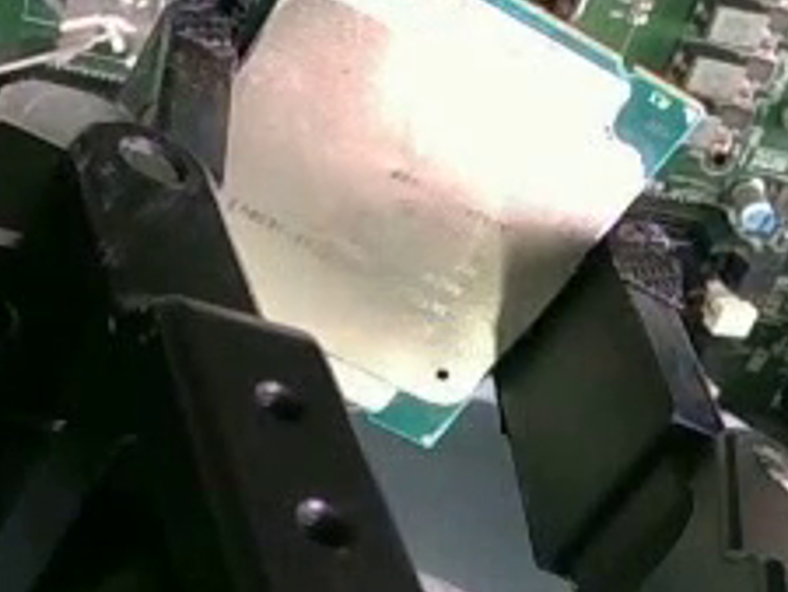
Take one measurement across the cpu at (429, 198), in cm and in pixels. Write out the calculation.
True size ≈ 4.1 cm
Opposite edges: (232, 83), (568, 280)
Size in pixels = √((568 - 232)² + (280 - 83)²) = 389 px
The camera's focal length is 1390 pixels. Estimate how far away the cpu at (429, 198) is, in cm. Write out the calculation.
Depth = focal length · true size / size in pixels = 1390 · 4.1 / 389 = 14.7 cm
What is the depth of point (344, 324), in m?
0.150
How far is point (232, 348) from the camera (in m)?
0.092
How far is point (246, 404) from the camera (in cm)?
8.7
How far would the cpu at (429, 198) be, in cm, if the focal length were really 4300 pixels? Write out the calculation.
Depth = focal length · true size / size in pixels = 4300 · 4.1 / 389 = 45.3 cm
